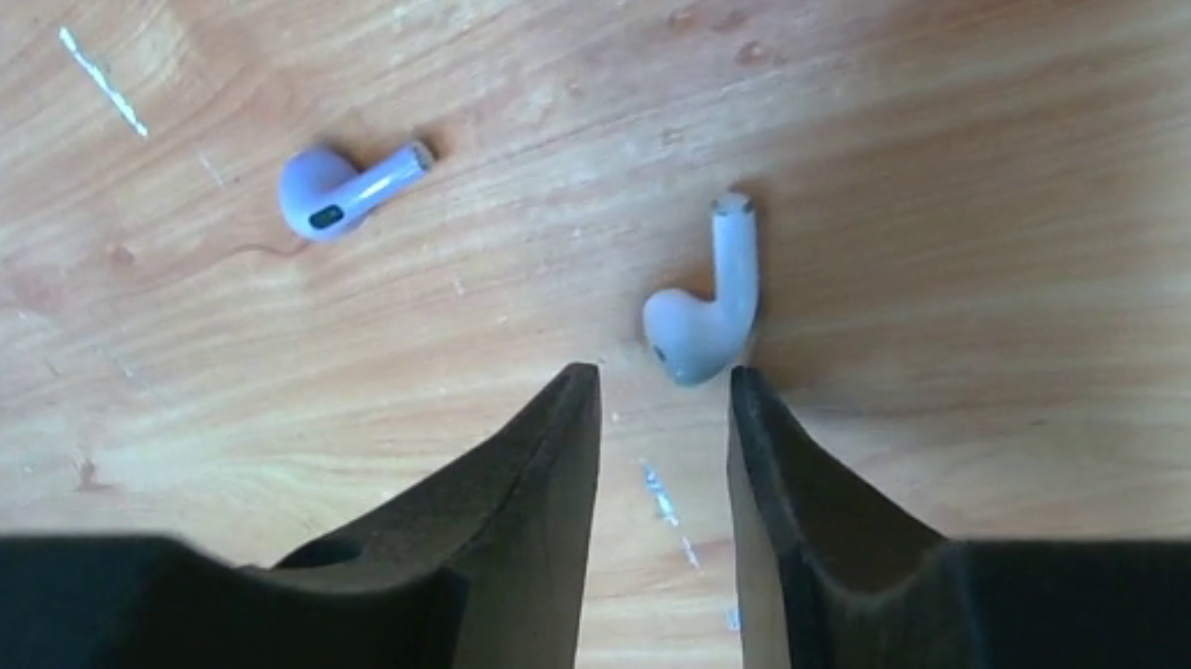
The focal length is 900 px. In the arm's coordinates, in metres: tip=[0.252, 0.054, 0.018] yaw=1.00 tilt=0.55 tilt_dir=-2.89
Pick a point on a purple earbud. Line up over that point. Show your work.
Purple earbud: at (327, 194)
Where the gripper would land: (672, 380)
Error right in the image ≈ -0.064 m
Error up in the image ≈ 0.026 m
Image right, in the arm's axes = (cos(yaw), sin(yaw)) = (cos(1.00), sin(1.00)) = (0.540, 0.841)
Image up, in the arm's axes = (-sin(yaw), cos(yaw)) = (-0.841, 0.540)
Move = error right × image right + error up × image up = -0.064 × (0.540, 0.841) + 0.026 × (-0.841, 0.540) = (-0.056, -0.040) m
New position = tip + move = (0.252, 0.054) + (-0.056, -0.040) = (0.196, 0.014) m
Length of the move = √((-0.056)² + (-0.040)²) = 0.069 m
Already lined up (within 0.02 m)? 0.069 ≥ 0.02, so no
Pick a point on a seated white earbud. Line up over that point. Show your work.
Seated white earbud: at (695, 336)
Where the gripper would land: (672, 380)
Error right in the image ≈ 0.004 m
Error up in the image ≈ 0.010 m
Image right, in the arm's axes = (cos(yaw), sin(yaw)) = (cos(1.00), sin(1.00)) = (0.540, 0.841)
Image up, in the arm's axes = (-sin(yaw), cos(yaw)) = (-0.841, 0.540)
Move = error right × image right + error up × image up = 0.004 × (0.540, 0.841) + 0.010 × (-0.841, 0.540) = (-0.006, 0.009) m
New position = tip + move = (0.252, 0.054) + (-0.006, 0.009) = (0.246, 0.063) m
Length of the move = √((-0.006)² + 0.009²) = 0.011 m
Already lined up (within 0.02 m)? 0.011 < 0.02, so yes
